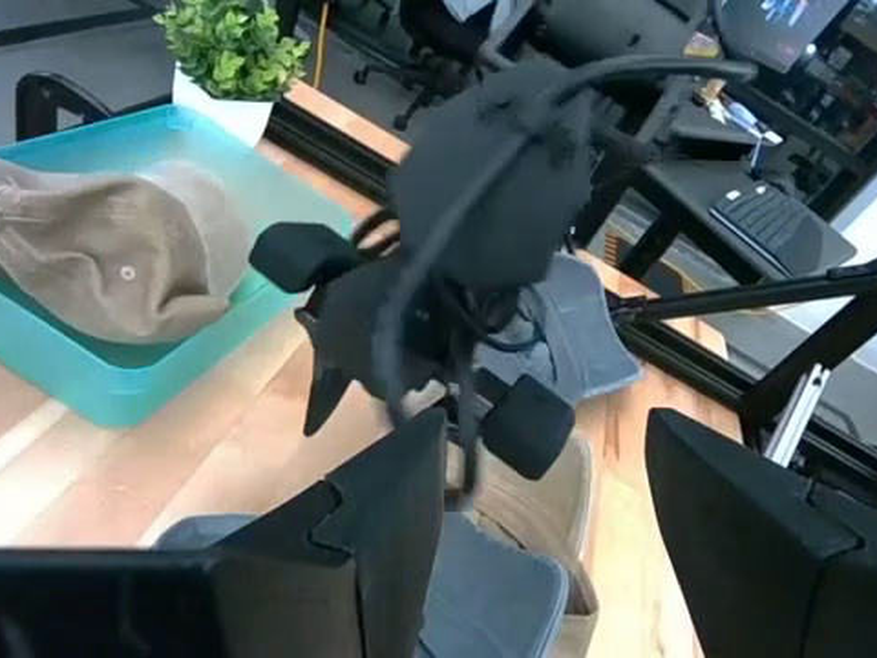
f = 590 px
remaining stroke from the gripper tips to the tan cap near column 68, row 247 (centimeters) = 22.9
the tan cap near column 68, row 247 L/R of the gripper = left
